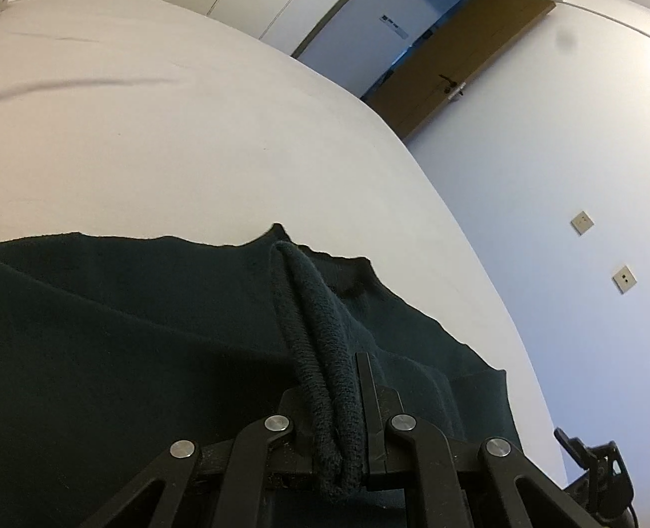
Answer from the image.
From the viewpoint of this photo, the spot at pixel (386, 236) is 49.7 cm away.
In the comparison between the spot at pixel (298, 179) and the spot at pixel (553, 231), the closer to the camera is the spot at pixel (298, 179).
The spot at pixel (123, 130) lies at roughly 28.9 cm from the camera.
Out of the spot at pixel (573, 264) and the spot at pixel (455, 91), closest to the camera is the spot at pixel (573, 264).
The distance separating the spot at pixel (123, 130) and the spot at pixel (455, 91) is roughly 198.8 cm.
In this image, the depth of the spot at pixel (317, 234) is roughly 38.2 cm.
